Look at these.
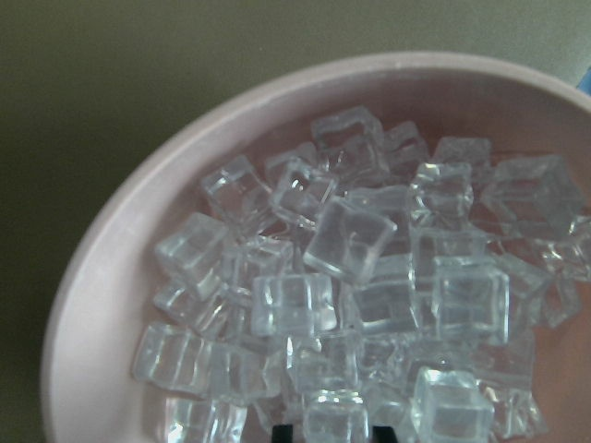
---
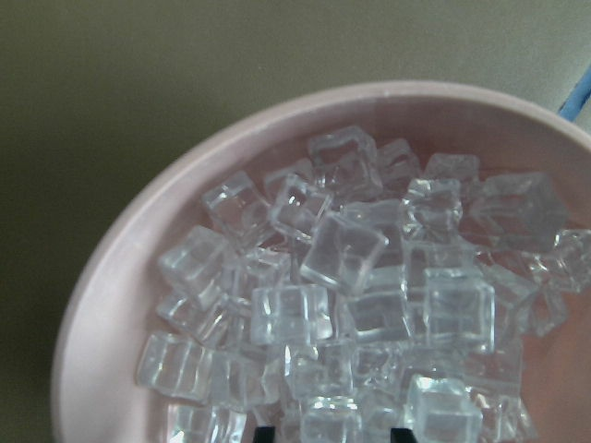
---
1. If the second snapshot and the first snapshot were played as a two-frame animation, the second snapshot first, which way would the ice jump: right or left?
right
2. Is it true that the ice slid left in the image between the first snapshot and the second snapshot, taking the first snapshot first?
yes
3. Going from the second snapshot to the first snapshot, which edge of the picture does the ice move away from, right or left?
left
